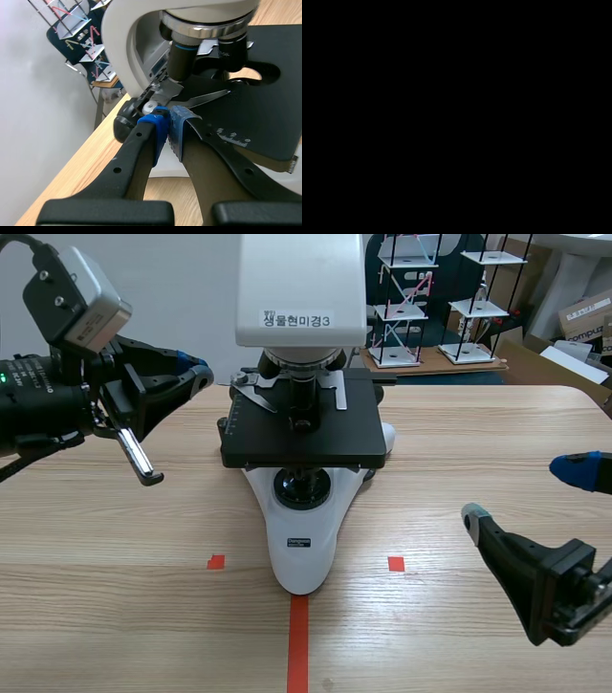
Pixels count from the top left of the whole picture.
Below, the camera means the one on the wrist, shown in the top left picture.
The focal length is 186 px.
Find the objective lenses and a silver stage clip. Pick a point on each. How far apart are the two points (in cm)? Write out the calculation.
Objective lenses: at (182, 61), depth: about 14.2 cm
Silver stage clip: at (207, 97), depth: about 15.6 cm
Difference in the image plane: about 3.5 cm
Depth difference = 15.6 - 14.2 = 1.4 cm
Total distance = sqrt(difference in the image plane^2 + depth difference^2) = sqrt(3.5^2 + 1.4^2) = 3.8 cm
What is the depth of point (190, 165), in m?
0.109
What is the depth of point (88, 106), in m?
1.427
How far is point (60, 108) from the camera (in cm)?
123.5
